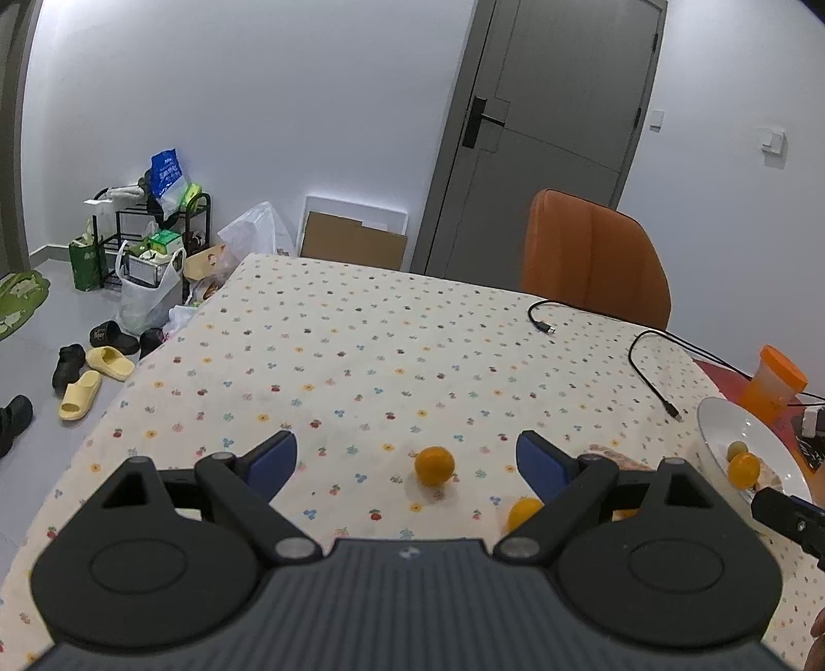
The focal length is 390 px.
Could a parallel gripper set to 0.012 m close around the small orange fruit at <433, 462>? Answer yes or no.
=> No.
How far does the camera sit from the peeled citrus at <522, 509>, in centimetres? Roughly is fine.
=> Somewhere near 21 cm.
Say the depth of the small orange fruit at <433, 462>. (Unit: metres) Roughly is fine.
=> Around 0.23 m.
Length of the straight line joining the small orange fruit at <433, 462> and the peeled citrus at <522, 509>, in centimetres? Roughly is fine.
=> Looks like 6 cm.
